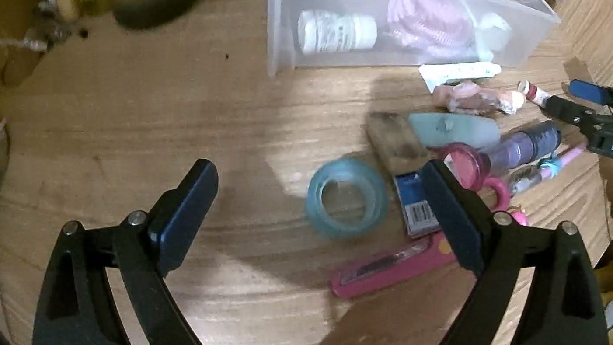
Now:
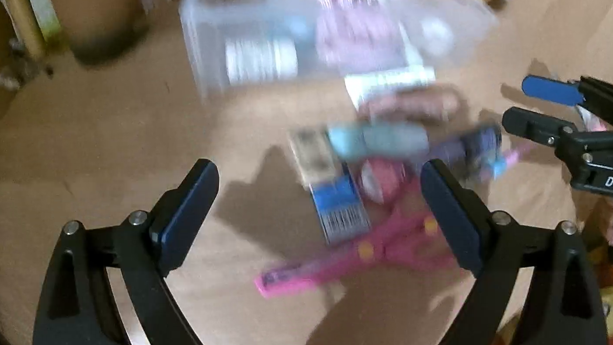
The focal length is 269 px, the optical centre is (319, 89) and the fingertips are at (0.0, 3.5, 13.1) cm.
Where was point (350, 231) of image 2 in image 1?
[433, 224]
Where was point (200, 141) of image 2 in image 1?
[266, 119]
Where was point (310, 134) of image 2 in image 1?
[393, 117]
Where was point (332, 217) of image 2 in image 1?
[415, 208]
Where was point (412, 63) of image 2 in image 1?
[482, 57]
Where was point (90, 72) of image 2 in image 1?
[133, 36]
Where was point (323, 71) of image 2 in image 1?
[398, 55]
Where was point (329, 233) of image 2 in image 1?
[411, 225]
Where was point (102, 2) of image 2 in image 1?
out of view
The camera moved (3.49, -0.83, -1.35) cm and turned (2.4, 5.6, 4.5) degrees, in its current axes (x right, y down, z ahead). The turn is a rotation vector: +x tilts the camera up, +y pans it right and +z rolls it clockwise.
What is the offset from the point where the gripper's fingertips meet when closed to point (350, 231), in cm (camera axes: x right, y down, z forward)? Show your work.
Match in image 1: (433, 224)
Lens distortion: too large to triangulate
Estimated depth ~ 13.4 cm
Right of the camera ~ 1.7 cm
Down from the camera ~ 7.9 cm
Offset = (right, down, depth) - fingertips = (1.7, 7.9, 13.4) - (0.0, 3.5, 13.1) = (1.7, 4.4, 0.3) cm
Is that point where the fingertips would close? no
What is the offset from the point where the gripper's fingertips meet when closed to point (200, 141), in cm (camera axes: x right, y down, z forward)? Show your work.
Match in image 1: (266, 119)
Lens distortion: too large to triangulate
Estimated depth ~ 16.4 cm
Right of the camera ~ -7.9 cm
Down from the camera ~ 3.5 cm
Offset = (right, down, depth) - fingertips = (-7.9, 3.5, 16.4) - (0.0, 3.5, 13.1) = (-7.9, 0.0, 3.3) cm
Is that point where the fingertips would close? no
